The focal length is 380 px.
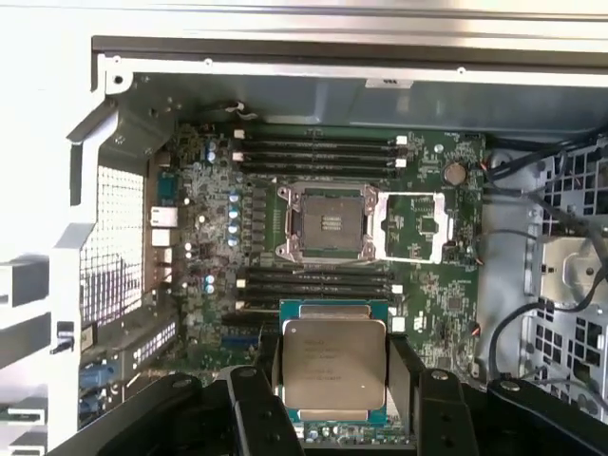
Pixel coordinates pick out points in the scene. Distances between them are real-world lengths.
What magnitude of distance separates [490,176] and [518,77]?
0.582 feet

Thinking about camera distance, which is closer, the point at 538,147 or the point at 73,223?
the point at 73,223

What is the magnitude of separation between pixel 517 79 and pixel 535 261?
15.0 cm

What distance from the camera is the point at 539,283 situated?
0.280m

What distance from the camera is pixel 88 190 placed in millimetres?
222

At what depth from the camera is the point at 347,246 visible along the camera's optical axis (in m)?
0.355

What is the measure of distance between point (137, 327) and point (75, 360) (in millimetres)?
84

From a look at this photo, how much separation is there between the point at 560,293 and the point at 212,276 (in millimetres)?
286

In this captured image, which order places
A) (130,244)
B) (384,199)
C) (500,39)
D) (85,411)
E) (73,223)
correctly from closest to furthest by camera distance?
(500,39)
(73,223)
(85,411)
(130,244)
(384,199)

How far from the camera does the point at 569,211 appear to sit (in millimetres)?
327

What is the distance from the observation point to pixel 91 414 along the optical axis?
0.804 ft

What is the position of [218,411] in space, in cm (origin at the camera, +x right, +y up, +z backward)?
(-2.4, -4.9, -10.2)

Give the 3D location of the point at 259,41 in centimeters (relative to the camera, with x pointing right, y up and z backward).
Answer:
(-2.4, 10.3, -20.1)

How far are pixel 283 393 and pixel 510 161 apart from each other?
12.86 inches

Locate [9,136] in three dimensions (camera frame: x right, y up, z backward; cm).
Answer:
(-30.0, 9.8, -37.7)

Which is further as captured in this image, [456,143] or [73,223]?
[456,143]

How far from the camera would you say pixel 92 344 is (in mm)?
229

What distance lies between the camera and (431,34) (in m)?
0.199

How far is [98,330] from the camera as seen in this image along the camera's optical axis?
0.796 ft

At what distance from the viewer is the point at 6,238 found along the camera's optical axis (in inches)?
15.02

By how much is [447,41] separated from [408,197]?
0.563ft

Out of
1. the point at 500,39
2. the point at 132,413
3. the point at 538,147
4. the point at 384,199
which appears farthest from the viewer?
the point at 538,147

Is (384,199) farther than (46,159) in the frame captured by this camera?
No
